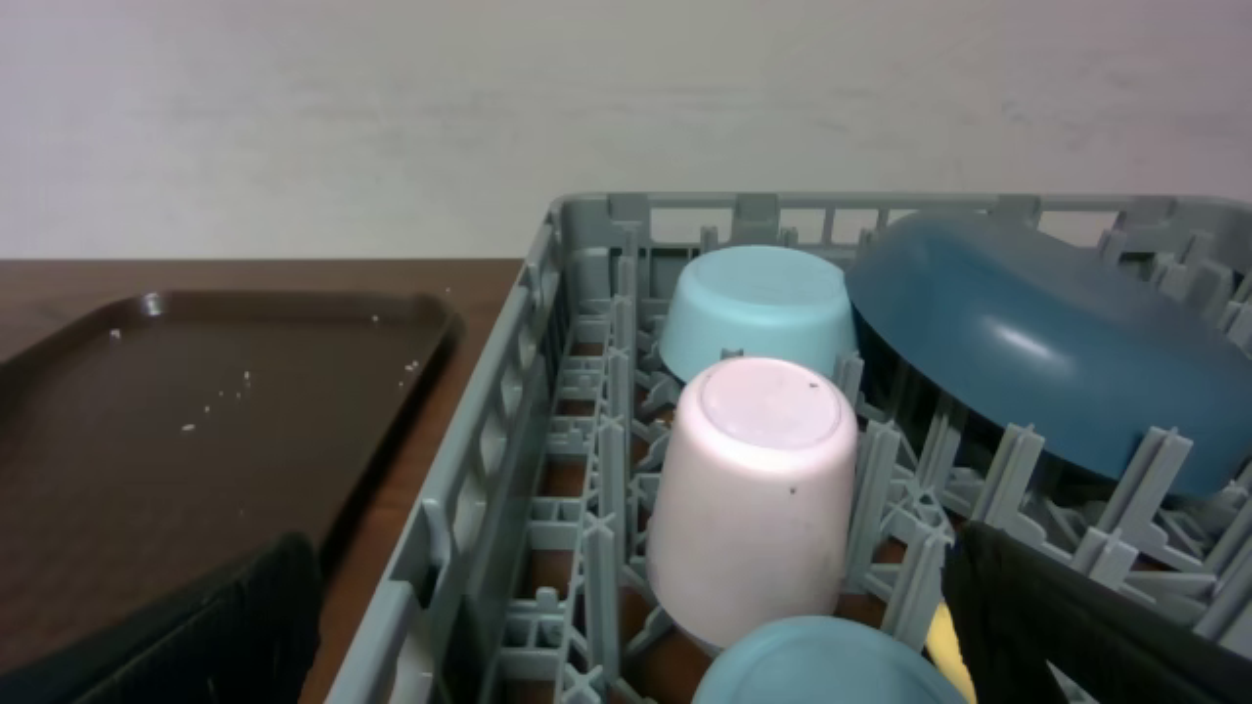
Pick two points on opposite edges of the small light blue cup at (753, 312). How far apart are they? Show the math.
True size ≈ 9.6 cm
Opposite edges: (668, 315), (852, 309)
Size in pixels = √((852 - 668)² + (315 - 309)²) = 184 px
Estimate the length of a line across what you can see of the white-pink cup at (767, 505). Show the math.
True size ≈ 6.1 cm
Opposite edges: (658, 492), (848, 515)
Size in pixels = √((848 - 658)² + (515 - 492)²) = 191 px
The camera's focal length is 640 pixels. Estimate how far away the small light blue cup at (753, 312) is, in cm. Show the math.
Depth = focal length × true size / size in pixels = 640 × 9.6 / 184 = 33.4 cm
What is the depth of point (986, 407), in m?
0.266
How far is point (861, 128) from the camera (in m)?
0.549
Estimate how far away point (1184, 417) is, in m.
0.252
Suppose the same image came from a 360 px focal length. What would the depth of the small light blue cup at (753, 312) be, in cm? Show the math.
Depth = focal length × true size / size in pixels = 360 × 9.6 / 184 = 18.8 cm
